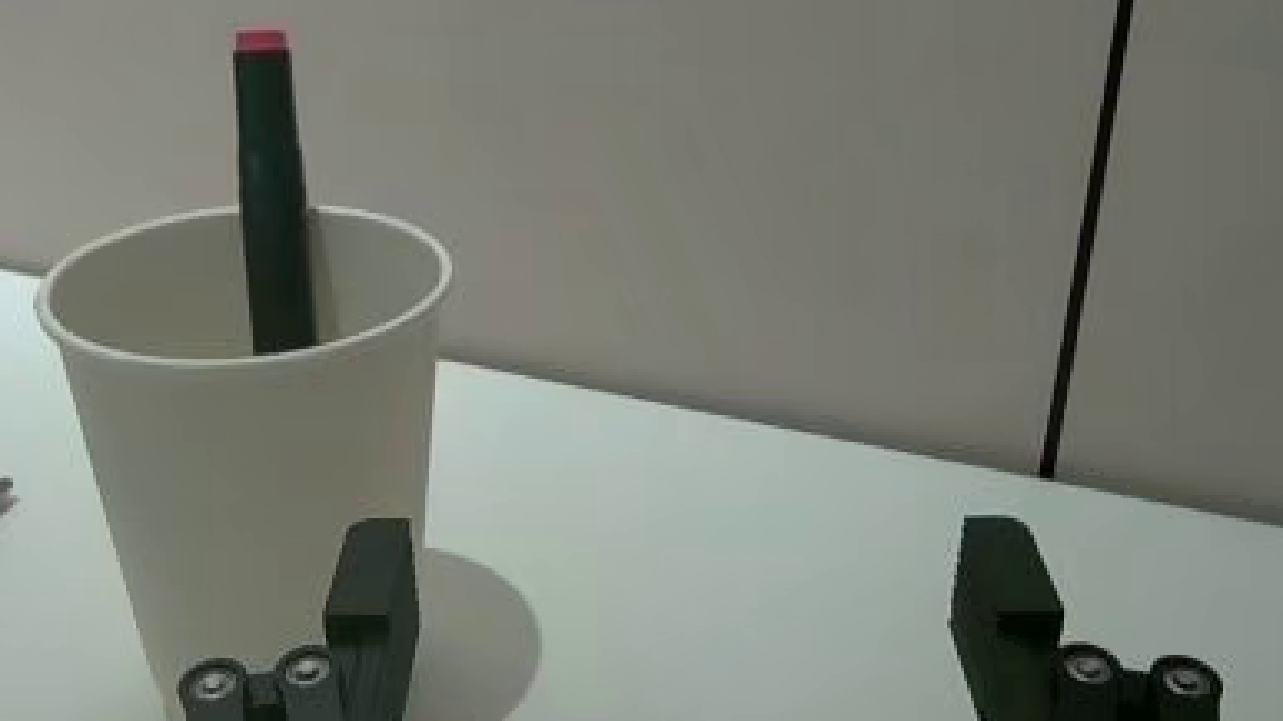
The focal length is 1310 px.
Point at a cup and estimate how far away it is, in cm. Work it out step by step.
Location: (240, 463)
Edges: (102, 497), (432, 394)
Size in the image = √((432 - 102)² + (497 - 394)²) = 346 px
Actual size ≈ 7.3 cm
Depth = focal length × actual size / size in the image = 1310 × 7.3 / 346 = 27.6 cm
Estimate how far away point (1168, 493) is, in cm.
42.3
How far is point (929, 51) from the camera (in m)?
0.396
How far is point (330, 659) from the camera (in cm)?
14.9
